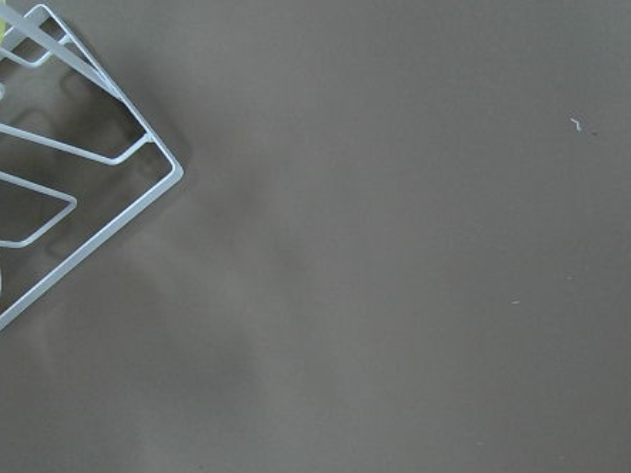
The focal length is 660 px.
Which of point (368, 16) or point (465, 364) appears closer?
point (465, 364)

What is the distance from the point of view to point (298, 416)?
37.5cm

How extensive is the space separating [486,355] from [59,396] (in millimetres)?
250

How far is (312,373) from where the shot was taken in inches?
14.81

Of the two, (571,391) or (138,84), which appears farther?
(138,84)

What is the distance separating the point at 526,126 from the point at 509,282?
89 millimetres

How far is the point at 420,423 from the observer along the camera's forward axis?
36.5 cm

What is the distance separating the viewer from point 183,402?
38.5 cm

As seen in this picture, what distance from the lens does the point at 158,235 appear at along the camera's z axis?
0.396 metres

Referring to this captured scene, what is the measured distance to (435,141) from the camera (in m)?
0.379

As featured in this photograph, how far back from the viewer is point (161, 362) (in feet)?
1.275

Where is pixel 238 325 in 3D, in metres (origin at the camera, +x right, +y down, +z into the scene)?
(-0.044, 0.052, 0.385)

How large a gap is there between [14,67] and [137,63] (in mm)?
76

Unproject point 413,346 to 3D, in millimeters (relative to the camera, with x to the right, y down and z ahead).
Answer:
(55, 62, 370)

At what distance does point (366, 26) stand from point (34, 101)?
20.4 cm

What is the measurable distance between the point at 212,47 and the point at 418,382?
23.0cm

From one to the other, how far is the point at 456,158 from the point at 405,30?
81 millimetres

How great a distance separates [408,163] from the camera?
1.247 ft

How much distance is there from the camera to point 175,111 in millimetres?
401

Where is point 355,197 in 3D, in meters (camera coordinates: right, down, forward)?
(0.023, -0.023, 0.382)

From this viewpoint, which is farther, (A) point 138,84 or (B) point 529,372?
(A) point 138,84
